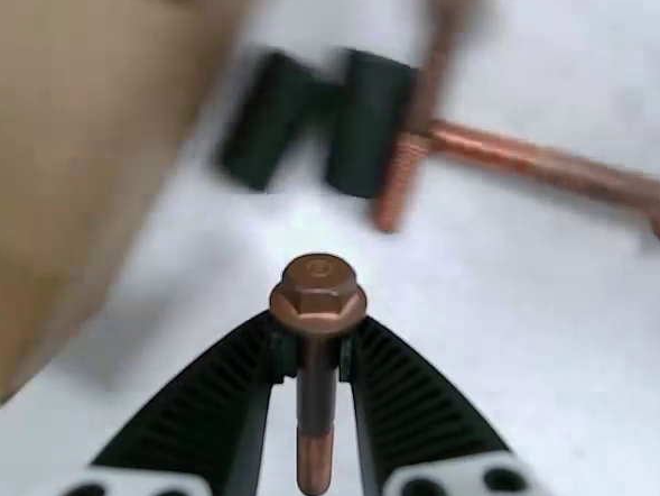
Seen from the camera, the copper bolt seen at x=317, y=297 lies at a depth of 11.4 centimetres.
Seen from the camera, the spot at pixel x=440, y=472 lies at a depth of 7.8 centimetres.
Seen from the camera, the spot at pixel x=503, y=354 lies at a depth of 17.6 centimetres.
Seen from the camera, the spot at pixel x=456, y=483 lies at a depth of 7.6 centimetres.
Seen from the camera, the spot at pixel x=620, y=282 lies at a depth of 16.3 centimetres.
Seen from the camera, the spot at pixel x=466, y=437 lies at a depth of 8.7 centimetres.
